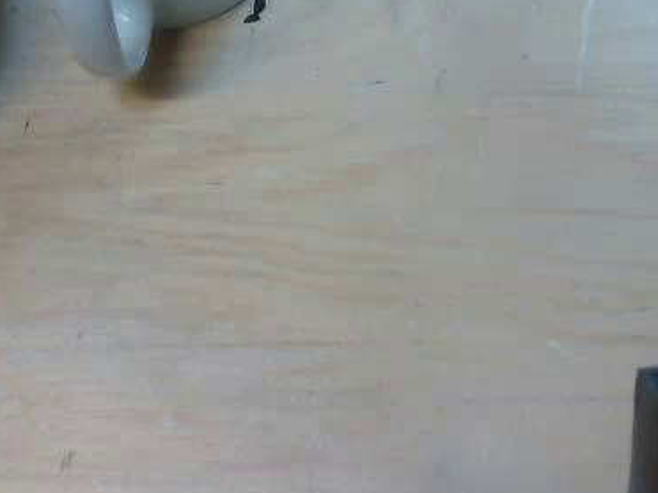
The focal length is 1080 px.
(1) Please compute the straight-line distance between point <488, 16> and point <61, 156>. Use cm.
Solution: roughly 14.9 cm
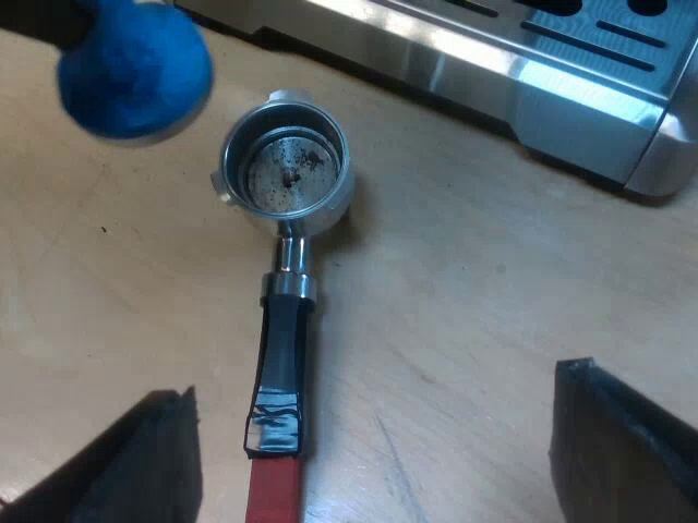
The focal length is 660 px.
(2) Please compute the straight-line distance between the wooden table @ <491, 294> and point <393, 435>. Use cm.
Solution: roughly 8.6 cm
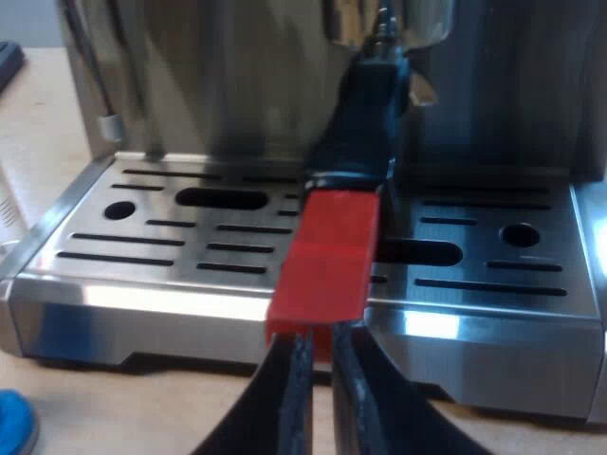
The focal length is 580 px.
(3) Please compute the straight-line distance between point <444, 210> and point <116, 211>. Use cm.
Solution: roughly 18.8 cm
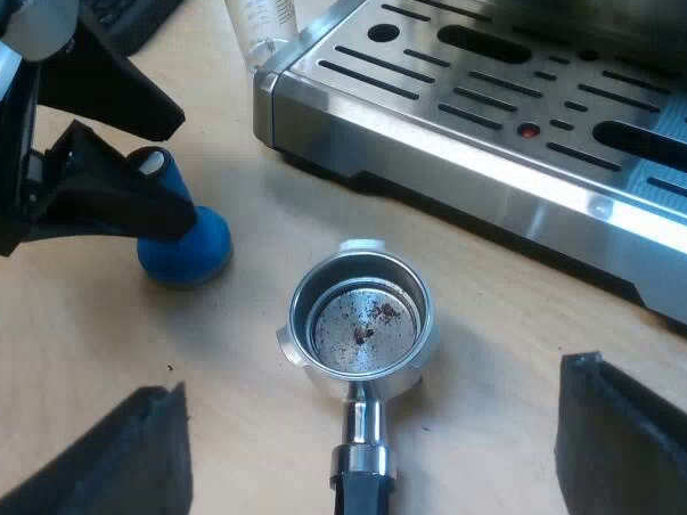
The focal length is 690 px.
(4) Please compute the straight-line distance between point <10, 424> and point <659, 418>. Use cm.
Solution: roughly 32.7 cm
